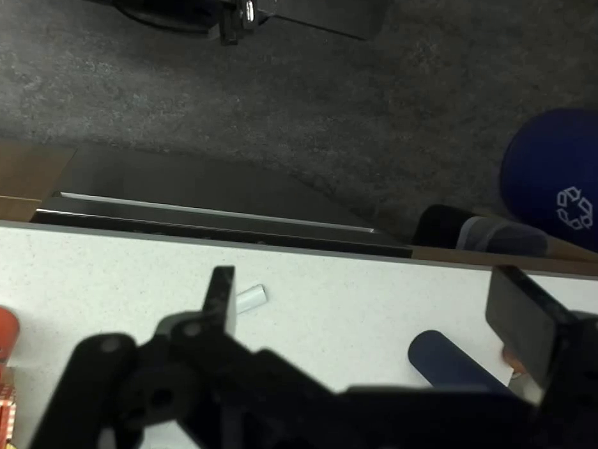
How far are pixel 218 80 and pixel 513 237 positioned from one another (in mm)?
935

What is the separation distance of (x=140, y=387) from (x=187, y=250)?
59.1cm

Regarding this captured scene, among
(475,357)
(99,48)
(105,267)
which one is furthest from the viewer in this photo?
(99,48)

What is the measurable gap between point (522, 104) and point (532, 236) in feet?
2.587

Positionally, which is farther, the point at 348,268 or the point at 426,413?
the point at 348,268

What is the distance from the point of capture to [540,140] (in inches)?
58.56

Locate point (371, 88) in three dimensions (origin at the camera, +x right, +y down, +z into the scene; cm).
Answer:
(23.8, -45.1, 157.5)

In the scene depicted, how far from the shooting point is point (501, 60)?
169.4 cm

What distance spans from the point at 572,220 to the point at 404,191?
1.776 feet

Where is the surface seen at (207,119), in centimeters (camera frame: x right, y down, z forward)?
(-28.5, -32.4, 143.4)

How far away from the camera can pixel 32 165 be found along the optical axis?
104.5 cm

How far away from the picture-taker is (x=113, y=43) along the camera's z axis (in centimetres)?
129.8

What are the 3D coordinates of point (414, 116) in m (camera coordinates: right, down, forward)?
(0.398, -0.375, 1.650)

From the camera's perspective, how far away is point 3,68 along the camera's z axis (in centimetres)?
123.1

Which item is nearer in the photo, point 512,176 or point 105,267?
point 105,267

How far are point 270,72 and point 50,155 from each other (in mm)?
687

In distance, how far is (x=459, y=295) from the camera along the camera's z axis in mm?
850

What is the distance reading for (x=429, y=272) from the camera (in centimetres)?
81.7

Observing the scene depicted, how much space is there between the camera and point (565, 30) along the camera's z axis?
174.3 centimetres

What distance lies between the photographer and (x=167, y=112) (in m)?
1.391

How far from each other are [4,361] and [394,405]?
2.018 ft

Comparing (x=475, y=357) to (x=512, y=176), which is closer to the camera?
(x=475, y=357)

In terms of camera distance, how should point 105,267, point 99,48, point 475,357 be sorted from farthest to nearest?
point 99,48 > point 475,357 > point 105,267
